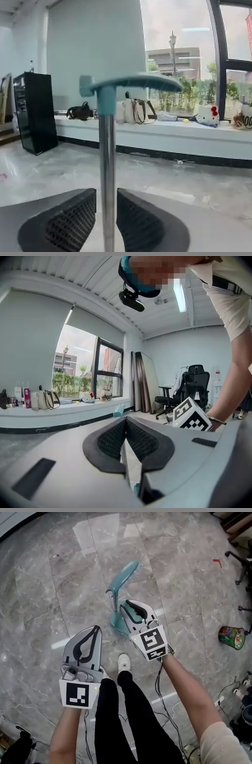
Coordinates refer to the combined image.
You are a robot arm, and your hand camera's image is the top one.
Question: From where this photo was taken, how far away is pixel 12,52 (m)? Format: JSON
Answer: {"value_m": 2.00}

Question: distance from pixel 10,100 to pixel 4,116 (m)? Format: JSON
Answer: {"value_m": 0.43}

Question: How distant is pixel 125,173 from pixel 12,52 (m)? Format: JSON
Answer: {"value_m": 3.52}

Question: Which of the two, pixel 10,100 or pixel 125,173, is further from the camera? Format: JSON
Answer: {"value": "pixel 10,100"}

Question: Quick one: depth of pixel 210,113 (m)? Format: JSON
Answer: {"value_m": 1.30}

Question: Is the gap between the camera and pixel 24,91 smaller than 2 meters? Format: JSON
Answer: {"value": true}

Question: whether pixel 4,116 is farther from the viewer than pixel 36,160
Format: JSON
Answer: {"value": true}

